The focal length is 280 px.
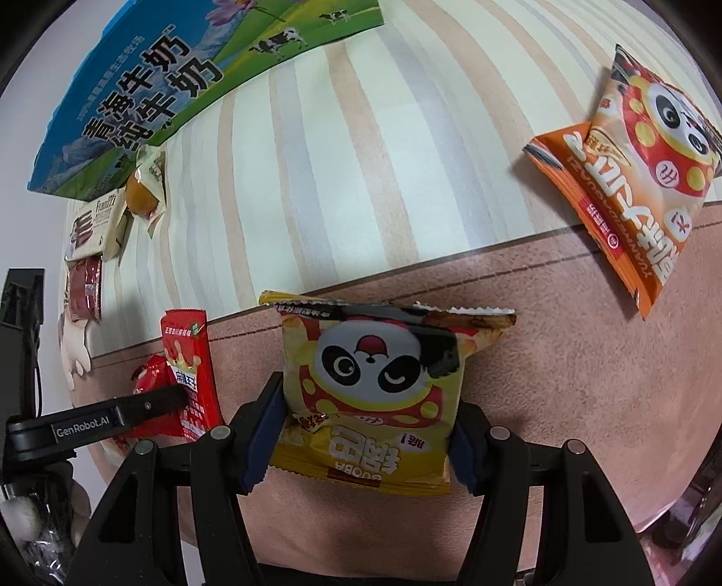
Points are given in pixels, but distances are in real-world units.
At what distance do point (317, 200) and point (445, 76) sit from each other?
0.317 ft

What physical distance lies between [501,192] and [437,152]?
3.4cm

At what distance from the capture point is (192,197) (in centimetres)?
15.6

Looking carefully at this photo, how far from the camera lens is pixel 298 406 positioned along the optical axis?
9.4 centimetres

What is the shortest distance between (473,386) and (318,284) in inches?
3.36

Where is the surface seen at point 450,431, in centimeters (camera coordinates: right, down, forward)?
(3.0, 4.3, 8.3)

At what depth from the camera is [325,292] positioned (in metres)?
0.132

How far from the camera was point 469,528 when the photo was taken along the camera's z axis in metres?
0.118

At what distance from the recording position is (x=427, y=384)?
8.0 centimetres

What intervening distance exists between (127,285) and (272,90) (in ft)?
0.647

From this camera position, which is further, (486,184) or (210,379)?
(210,379)

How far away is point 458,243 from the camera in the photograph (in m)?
0.114

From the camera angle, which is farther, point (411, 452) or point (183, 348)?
point (183, 348)

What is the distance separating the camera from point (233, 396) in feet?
0.532

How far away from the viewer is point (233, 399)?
16.3 cm

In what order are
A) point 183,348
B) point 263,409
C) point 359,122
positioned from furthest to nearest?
1. point 183,348
2. point 359,122
3. point 263,409

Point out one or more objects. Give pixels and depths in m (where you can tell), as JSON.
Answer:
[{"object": "orange panda bag", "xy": [632, 180]}, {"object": "white biscuit box", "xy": [94, 225]}, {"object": "blue-green milk carton box", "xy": [180, 90]}, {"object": "yellow panda snack bag", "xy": [374, 383], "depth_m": 0.083}]

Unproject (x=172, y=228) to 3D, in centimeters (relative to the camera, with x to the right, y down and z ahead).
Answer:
(-13.3, -5.2, 16.2)
